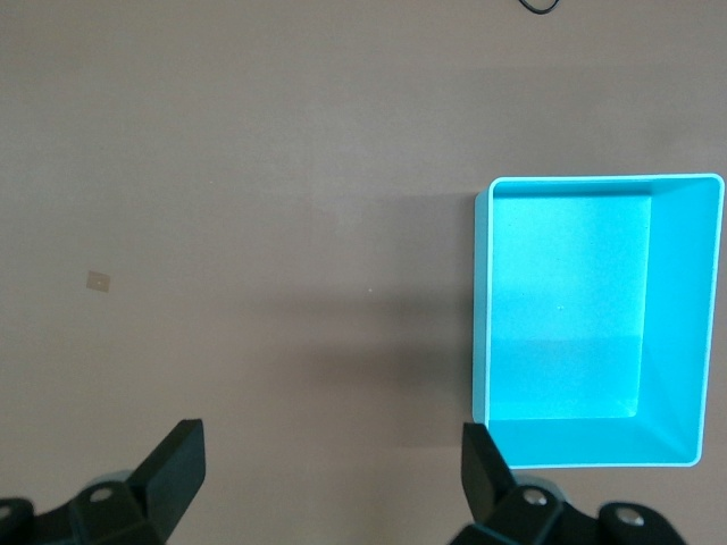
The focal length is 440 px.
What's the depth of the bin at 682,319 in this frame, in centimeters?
50.1 centimetres from the camera.
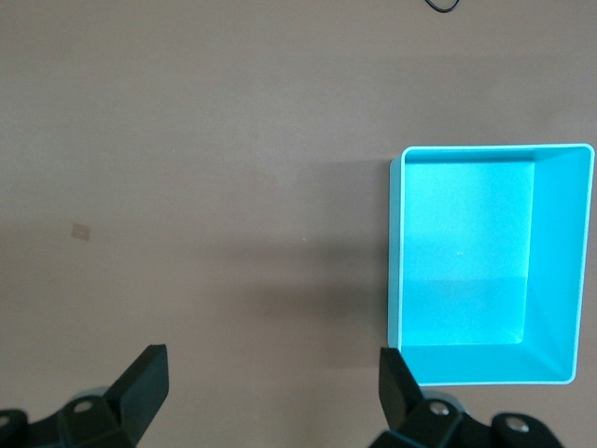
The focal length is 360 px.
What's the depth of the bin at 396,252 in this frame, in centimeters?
50.2 centimetres from the camera.
